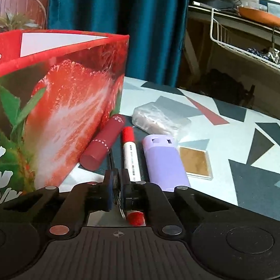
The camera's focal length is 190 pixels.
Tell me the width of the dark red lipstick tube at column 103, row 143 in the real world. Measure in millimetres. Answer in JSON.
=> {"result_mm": 23}
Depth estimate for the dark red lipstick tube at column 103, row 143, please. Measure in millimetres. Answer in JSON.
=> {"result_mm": 221}
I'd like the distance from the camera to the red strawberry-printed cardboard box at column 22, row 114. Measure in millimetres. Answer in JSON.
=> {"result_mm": 106}
